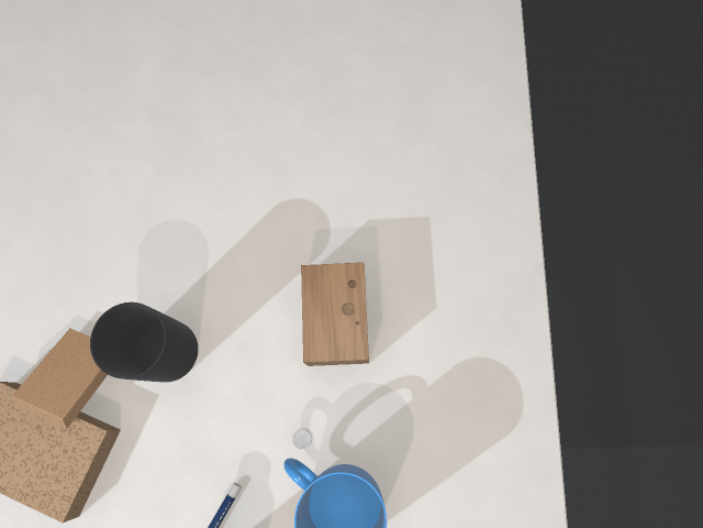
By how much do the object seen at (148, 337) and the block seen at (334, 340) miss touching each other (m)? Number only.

0.128

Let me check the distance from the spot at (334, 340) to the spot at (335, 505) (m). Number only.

0.183

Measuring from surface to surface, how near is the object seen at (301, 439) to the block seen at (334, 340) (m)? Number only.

0.071

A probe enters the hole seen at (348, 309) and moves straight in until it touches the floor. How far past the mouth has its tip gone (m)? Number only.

0.006

